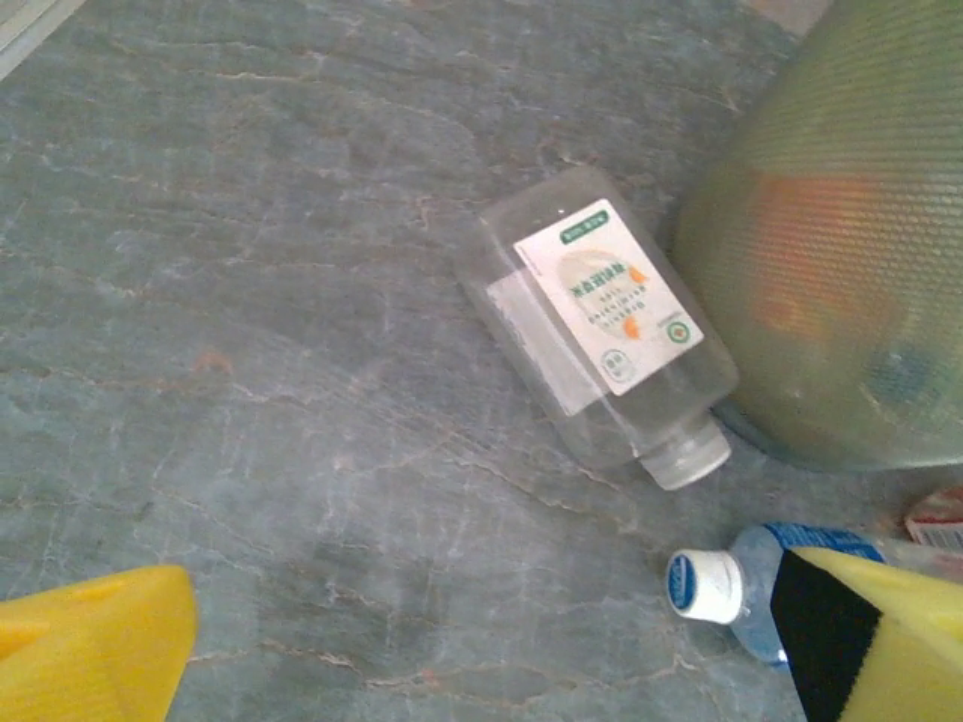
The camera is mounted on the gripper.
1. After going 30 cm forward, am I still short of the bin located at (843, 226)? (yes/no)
no
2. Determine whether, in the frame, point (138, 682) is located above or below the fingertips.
below
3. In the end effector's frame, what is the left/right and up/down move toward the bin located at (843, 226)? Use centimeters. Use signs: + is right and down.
13.5, -2.2
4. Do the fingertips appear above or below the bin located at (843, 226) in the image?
below
